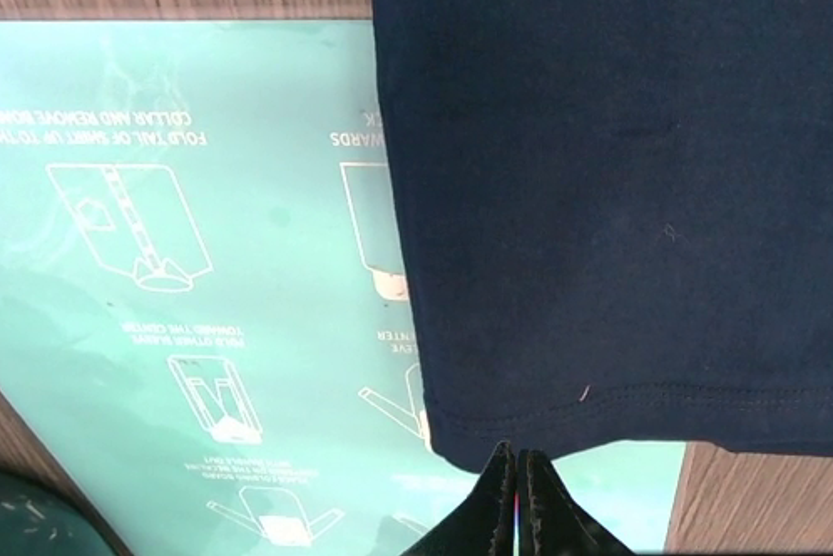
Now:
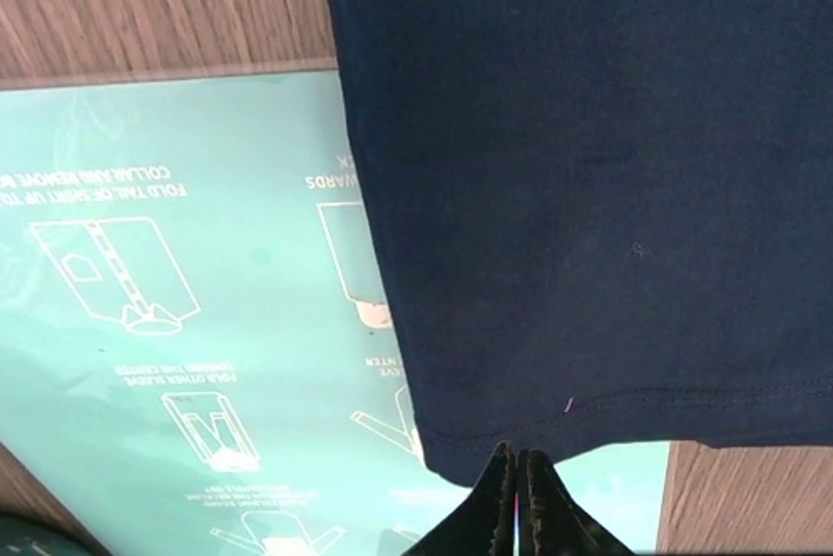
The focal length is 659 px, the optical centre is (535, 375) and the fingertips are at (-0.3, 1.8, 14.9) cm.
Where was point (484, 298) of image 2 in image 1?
[505, 273]
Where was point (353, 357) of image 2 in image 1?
[366, 329]
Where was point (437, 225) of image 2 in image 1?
[462, 189]
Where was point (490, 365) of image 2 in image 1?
[507, 345]
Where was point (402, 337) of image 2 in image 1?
[417, 309]
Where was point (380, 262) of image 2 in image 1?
[400, 228]
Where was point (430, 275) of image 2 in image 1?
[451, 243]
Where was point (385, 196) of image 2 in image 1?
[411, 155]
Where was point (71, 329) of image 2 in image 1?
[80, 279]
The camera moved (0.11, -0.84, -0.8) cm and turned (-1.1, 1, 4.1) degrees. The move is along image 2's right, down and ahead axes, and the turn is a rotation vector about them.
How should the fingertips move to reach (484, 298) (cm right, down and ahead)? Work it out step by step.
Match in image 1: (505, 273)
Lens distortion: small
Without the rotation = (505, 273) rotated by (1.1, -1, -4.1) degrees = (486, 263)
Shift in y = 263 - 298 = -35 px
Pixels from centre = 263 - 375 = -112 px
Depth = (focal length · move down - pixels from centre · move ahead) / shift = (659 · (-0.84) - (-112) · (-0.8)) / (-35) = (-553.56 - 89.6) / (-35) = -643.16 / (-35) = 18.4 cm
Right of the camera = (x - centre x) · depth / focal length = (484 - 535) · 18.4 / 659 = -1.4 cm
Down from the camera = (y - centre y) · depth / focal length = (298 - 375) · 18.4 / 659 = -2.1 cm
From the fingertips = (right, down, depth) - fingertips = (-1.4, -2.1, 18.4) - (-0.3, 1.8, 14.9) = (-1.1, -3.9, 3.5) cm
Between the fingers? no
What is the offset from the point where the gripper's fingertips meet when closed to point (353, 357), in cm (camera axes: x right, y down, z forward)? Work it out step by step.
Match in image 1: (366, 329)
Lens distortion: small
Without the rotation = (366, 329) rotated by (1.1, -1, -4.1) degrees = (350, 329)
Shift in y = 329 - 357 = -28 px
Pixels from centre = 329 - 375 = -46 px
Depth = (focal length · move down - pixels from centre · move ahead) / shift = (659 · (-0.84) - (-46) · (-0.8)) / (-28) = (-553.56 - 36.8) / (-28) = -590.36 / (-28) = 21.1 cm
Right of the camera = (x - centre x) · depth / focal length = (353 - 535) · 21.1 / 659 = -5.8 cm
Down from the camera = (y - centre y) · depth / focal length = (357 - 375) · 21.1 / 659 = -0.6 cm
From the fingertips = (right, down, depth) - fingertips = (-5.8, -0.6, 21.1) - (-0.3, 1.8, 14.9) = (-5.5, -2.4, 6.2) cm
Between the fingers? no
